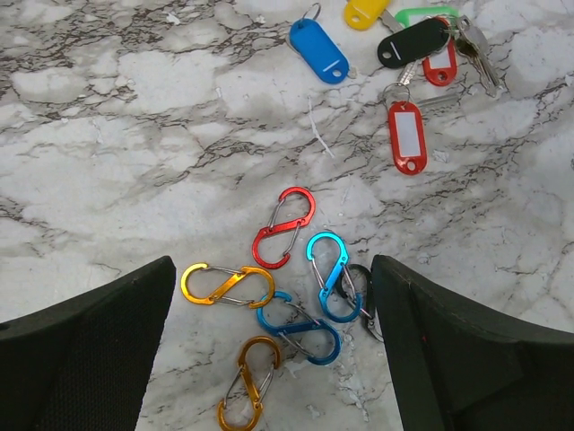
In this photo, the way the orange clip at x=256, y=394 must go, left or right, to reach the yellow key is right.
The orange clip is placed, relative to the black tag, to the left in this shot.
Toward the black tag, the orange clip must move in the image in this vertical direction: up.
Vertical direction in the photo, the orange clip to the yellow key: up.
